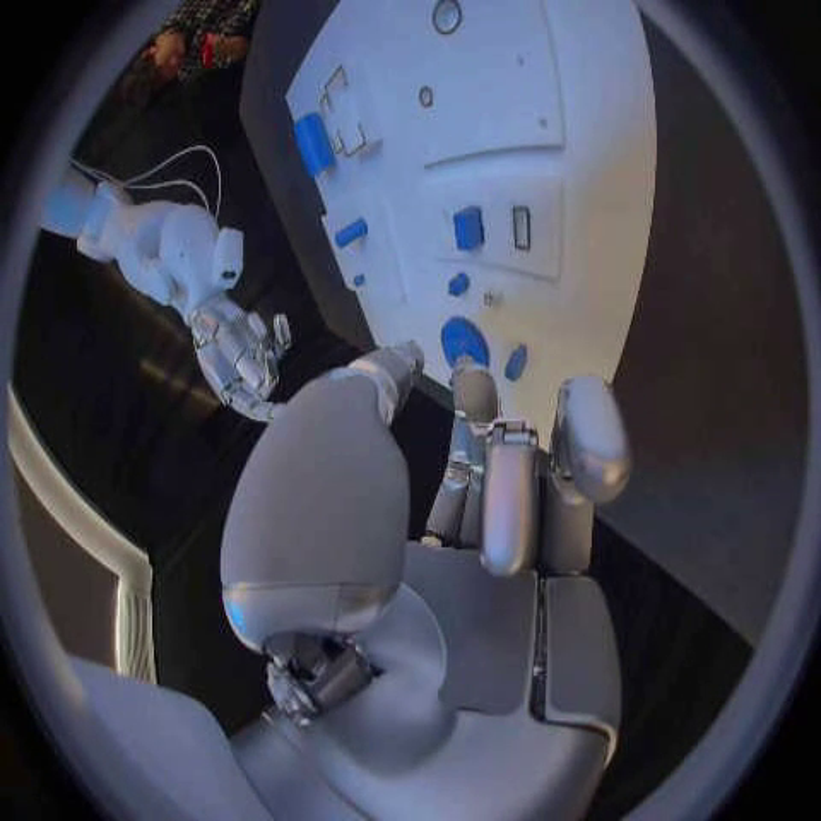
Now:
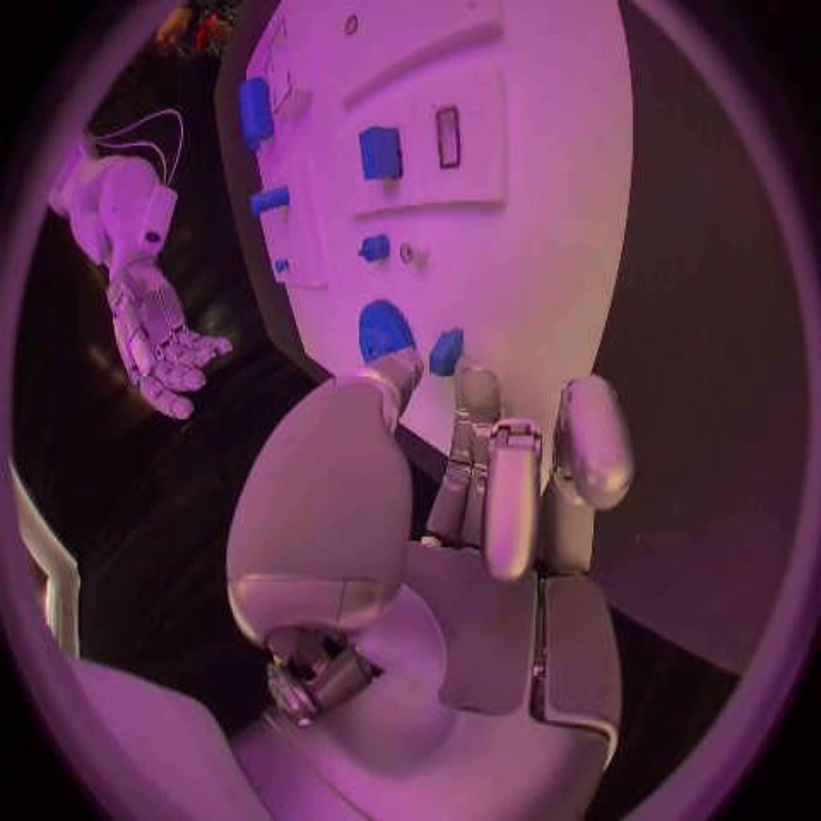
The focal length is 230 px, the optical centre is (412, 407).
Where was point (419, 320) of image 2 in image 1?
[494, 338]
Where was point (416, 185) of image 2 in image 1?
[495, 253]
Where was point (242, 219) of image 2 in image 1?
[294, 229]
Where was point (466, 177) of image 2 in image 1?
[534, 258]
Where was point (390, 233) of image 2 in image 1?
[470, 275]
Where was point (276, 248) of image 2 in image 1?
[351, 265]
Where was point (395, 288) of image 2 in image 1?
[475, 313]
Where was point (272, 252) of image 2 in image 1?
[344, 266]
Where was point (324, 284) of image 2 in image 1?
[403, 299]
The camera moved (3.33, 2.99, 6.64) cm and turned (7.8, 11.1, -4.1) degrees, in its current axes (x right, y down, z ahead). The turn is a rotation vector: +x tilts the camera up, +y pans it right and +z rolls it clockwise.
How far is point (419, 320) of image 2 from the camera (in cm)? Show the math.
Match in image 1: (494, 338)
Lens distortion: too large to triangulate
Estimated depth ≈ 15.8 cm
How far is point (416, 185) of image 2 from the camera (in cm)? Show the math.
Match in image 1: (495, 253)
Lens distortion: too large to triangulate
Estimated depth ≈ 10.1 cm
